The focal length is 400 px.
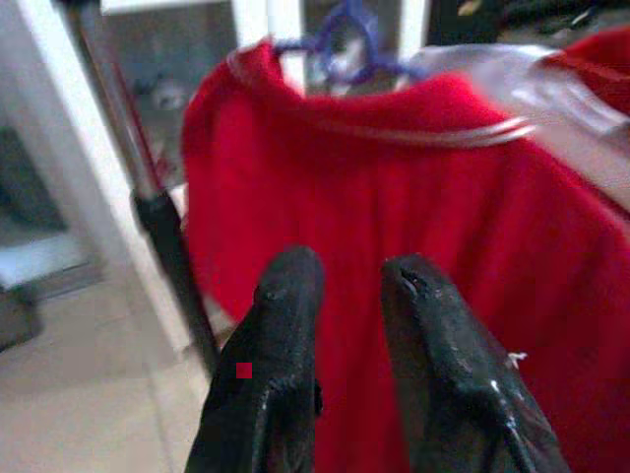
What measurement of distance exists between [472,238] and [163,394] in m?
0.92

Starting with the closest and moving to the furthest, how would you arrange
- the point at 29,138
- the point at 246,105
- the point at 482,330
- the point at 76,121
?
the point at 482,330, the point at 246,105, the point at 76,121, the point at 29,138

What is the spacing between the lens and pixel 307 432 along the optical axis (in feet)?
0.21

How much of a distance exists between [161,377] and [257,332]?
1.02m

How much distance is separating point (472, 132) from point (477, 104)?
13mm

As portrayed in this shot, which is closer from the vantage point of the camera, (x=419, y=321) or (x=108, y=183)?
(x=419, y=321)

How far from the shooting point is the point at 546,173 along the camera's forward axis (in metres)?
0.19

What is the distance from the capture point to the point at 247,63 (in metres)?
0.28

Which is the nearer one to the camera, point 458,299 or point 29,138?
point 458,299

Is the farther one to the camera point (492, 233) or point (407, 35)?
point (407, 35)

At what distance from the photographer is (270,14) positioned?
2.413 feet

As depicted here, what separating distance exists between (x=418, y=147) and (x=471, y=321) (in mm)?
165

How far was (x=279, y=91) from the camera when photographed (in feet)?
0.83

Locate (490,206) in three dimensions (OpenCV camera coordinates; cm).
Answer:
(8.9, -1.5, 20.7)

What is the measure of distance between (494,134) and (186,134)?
0.25 meters

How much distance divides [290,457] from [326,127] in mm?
207

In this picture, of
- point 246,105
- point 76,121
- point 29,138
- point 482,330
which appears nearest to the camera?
point 482,330

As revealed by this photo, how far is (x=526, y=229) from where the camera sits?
0.20 meters

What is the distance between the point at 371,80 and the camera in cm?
23.2

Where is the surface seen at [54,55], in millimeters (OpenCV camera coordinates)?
(-397, -270, 600)

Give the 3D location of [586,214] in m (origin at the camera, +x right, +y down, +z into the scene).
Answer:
(0.121, -0.010, 0.180)

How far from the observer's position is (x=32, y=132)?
2.907 ft

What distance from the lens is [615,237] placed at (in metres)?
0.17
